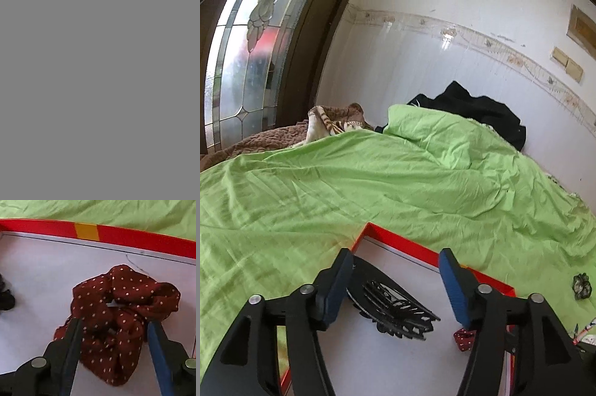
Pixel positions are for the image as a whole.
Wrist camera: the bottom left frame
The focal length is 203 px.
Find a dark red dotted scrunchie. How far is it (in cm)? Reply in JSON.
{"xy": [121, 318], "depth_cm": 14.0}
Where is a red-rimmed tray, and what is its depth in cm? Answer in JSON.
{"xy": [144, 237], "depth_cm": 18.5}
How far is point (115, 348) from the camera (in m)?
0.132
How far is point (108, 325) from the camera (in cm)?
13.8
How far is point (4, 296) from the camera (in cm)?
18.6
